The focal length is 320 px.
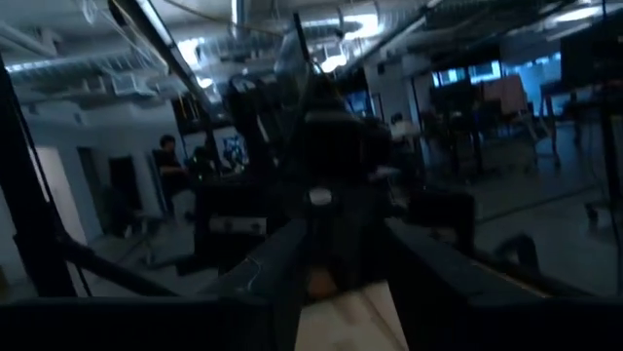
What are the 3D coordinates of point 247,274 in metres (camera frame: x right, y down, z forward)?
(-0.014, 0.020, 0.066)

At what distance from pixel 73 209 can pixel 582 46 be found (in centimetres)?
569.1

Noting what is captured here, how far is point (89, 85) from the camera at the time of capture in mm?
4264

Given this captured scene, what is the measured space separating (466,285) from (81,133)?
17.545 feet

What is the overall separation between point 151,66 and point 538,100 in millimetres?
5140

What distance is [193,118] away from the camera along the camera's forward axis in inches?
170.74

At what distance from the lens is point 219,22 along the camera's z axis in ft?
12.55

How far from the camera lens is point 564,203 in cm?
296.3

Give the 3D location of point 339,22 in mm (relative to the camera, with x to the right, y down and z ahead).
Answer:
(344, -2131, 4338)

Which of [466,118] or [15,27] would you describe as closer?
[15,27]

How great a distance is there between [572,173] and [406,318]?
4.70 meters

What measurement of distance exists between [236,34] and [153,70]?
1.28m

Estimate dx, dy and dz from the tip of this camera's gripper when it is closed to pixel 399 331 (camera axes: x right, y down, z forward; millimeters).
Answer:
(116, 209, 356)

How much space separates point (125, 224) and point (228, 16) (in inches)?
119.08

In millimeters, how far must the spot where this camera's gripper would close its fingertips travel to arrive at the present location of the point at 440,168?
4874

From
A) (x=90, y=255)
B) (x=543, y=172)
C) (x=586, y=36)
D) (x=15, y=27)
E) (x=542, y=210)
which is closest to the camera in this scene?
(x=90, y=255)

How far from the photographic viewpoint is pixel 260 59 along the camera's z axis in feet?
14.39

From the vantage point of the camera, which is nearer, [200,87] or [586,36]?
[586,36]

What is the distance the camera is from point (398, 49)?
4846 millimetres

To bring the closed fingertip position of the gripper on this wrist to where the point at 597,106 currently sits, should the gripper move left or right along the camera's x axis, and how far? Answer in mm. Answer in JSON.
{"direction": "right", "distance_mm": 2086}

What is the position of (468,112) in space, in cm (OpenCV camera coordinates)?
(218.5, -91.6, 444.2)

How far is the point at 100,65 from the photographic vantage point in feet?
13.18

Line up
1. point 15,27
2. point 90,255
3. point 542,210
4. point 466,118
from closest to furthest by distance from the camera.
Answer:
point 90,255 → point 542,210 → point 15,27 → point 466,118

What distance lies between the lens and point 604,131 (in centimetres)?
246.5

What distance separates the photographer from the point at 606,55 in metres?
2.11

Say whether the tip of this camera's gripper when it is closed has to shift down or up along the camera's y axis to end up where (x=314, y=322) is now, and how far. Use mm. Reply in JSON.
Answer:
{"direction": "down", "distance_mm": 228}
